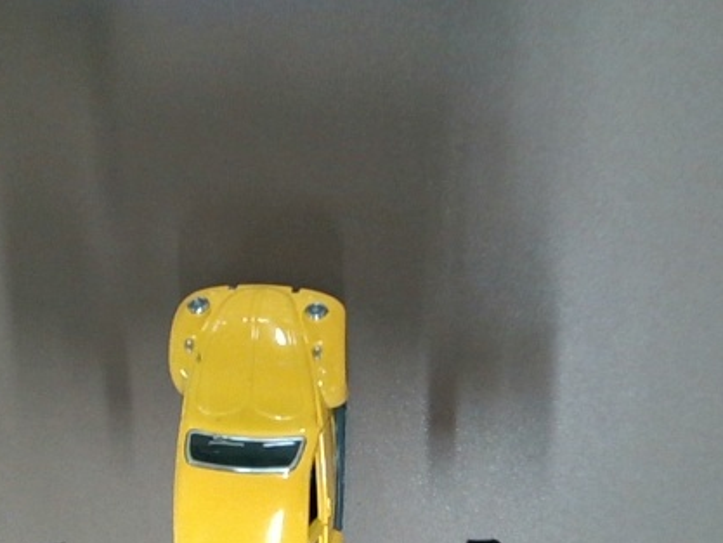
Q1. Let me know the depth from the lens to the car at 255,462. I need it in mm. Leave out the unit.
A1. 139

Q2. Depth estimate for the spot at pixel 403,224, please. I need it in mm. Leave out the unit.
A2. 177

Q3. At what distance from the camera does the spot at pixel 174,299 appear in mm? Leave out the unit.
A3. 183

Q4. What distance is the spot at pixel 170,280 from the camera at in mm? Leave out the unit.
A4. 182

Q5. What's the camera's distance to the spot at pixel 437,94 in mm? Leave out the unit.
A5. 170

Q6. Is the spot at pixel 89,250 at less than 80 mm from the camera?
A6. no

